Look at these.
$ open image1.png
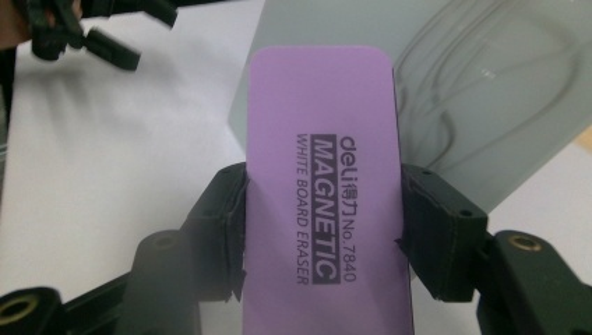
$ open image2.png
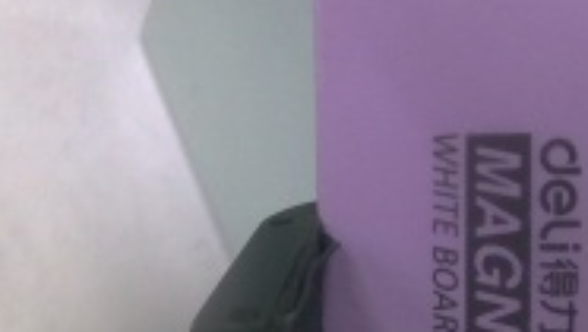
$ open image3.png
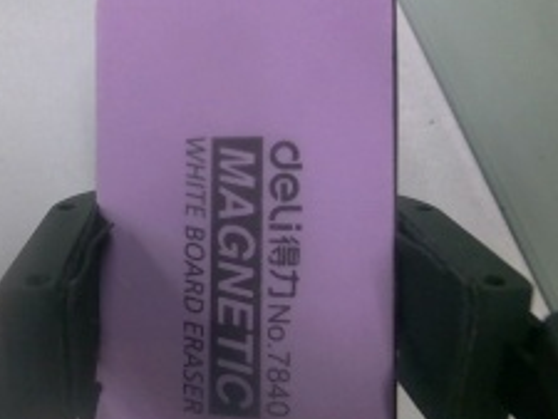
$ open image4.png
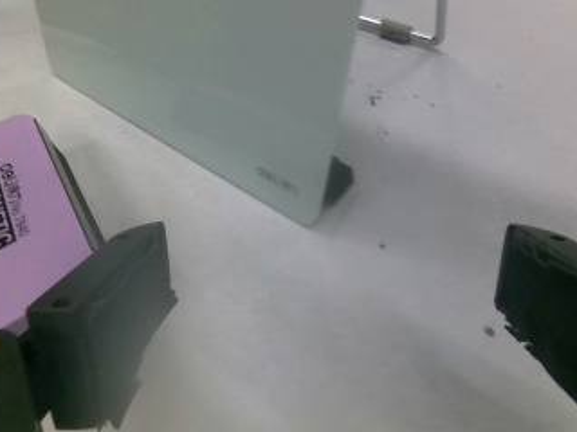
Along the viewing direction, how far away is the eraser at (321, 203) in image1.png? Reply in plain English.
The eraser at (321, 203) in image1.png is at a depth of 9 centimetres.
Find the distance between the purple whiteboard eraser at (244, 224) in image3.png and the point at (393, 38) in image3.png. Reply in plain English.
From the purple whiteboard eraser at (244, 224) in image3.png to the point at (393, 38) in image3.png it is 4 centimetres.
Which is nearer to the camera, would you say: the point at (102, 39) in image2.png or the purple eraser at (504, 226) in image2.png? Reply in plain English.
The nearer to the camera, of the point at (102, 39) in image2.png and the purple eraser at (504, 226) in image2.png, is the purple eraser at (504, 226) in image2.png.
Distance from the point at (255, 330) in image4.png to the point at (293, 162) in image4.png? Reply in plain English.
The segment joining the point at (293, 162) in image4.png and the point at (255, 330) in image4.png has a length of 6 centimetres.
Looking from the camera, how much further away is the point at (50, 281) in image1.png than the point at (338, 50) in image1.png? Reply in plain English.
The camera's distance to the point at (50, 281) in image1.png is greater than its distance to the point at (338, 50) in image1.png by 10 centimetres.
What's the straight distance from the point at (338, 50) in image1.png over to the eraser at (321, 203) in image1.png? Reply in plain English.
The distance of the point at (338, 50) in image1.png from the eraser at (321, 203) in image1.png is about 5 centimetres.
